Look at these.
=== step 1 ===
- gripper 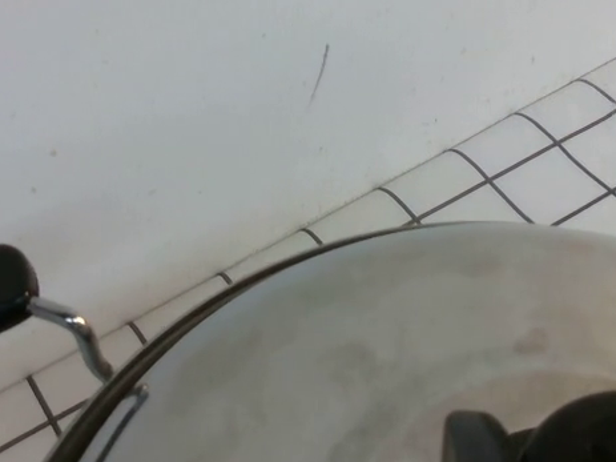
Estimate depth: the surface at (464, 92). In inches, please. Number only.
18.1
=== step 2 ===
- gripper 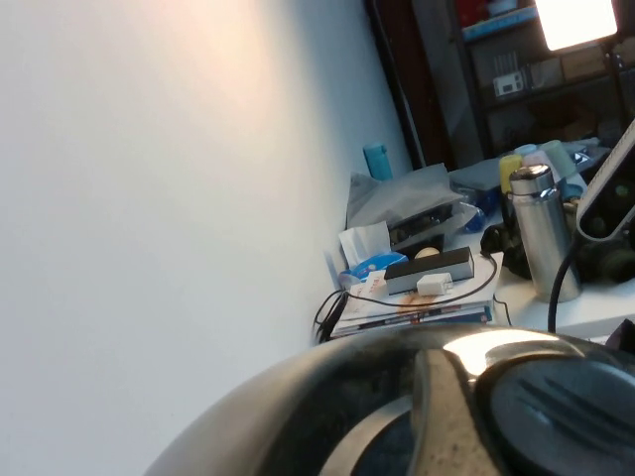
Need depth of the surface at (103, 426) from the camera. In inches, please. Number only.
26.8
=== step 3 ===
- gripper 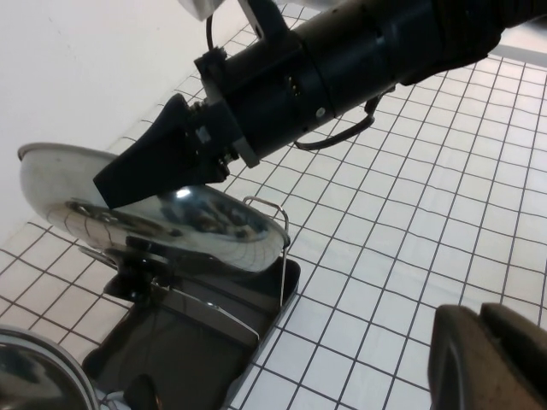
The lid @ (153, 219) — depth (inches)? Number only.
14.1
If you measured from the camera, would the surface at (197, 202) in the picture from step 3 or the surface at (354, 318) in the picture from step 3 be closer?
surface at (197, 202) in the picture from step 3
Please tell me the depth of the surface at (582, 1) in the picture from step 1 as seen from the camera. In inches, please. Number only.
18.7
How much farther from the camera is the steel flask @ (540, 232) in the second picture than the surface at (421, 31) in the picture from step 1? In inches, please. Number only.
42.0
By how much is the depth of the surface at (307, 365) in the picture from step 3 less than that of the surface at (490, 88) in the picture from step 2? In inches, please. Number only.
149.9
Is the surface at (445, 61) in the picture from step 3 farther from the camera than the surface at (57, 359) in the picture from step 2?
No
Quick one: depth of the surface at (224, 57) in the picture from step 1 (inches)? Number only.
13.4
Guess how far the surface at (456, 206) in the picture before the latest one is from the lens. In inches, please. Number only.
98.4
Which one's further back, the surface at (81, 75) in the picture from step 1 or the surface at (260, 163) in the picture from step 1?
surface at (260, 163) in the picture from step 1
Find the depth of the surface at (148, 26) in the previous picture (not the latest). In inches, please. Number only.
42.9
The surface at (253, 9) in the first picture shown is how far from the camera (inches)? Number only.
13.1
